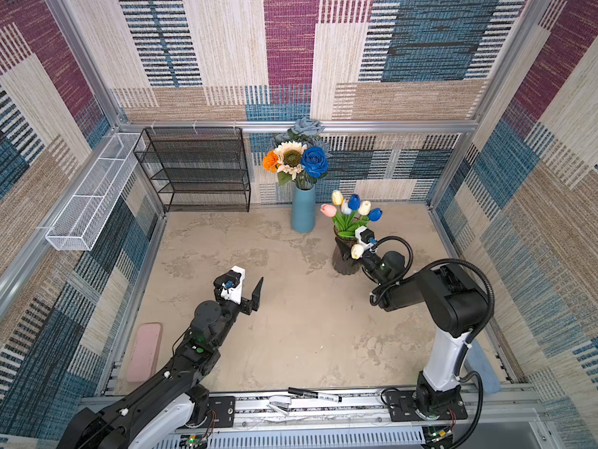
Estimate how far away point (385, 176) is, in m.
1.189
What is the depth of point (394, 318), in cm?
91.0
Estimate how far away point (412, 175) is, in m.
1.191
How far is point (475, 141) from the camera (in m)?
1.010
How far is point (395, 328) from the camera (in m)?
0.895
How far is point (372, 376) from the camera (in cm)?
80.7
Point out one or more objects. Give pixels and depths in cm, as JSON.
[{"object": "deep blue rose", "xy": [316, 160], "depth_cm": 70.6}, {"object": "cream sunflower", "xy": [290, 158], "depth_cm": 78.0}, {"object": "black wire mesh shelf", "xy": [197, 170], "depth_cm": 113.0}]
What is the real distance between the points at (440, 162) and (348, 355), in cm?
83.4
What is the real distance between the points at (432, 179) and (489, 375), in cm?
75.3
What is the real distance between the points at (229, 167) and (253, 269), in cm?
41.9
